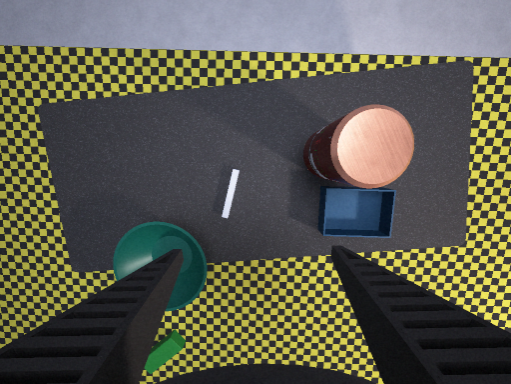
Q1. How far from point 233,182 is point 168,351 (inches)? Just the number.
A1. 11

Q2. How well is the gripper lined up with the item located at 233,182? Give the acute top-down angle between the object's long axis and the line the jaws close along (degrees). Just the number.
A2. 74

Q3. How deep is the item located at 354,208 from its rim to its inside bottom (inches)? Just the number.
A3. 1

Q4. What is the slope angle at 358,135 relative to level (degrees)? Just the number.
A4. 0

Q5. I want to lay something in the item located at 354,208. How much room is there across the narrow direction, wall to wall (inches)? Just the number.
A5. 2

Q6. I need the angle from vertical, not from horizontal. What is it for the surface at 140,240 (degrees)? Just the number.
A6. 38

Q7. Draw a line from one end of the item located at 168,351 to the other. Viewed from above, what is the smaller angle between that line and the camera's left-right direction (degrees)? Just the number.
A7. 41

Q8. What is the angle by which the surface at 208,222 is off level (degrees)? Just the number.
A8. 0

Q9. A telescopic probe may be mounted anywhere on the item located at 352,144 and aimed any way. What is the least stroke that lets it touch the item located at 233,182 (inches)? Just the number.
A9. 3

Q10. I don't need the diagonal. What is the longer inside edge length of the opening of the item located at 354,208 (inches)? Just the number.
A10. 3

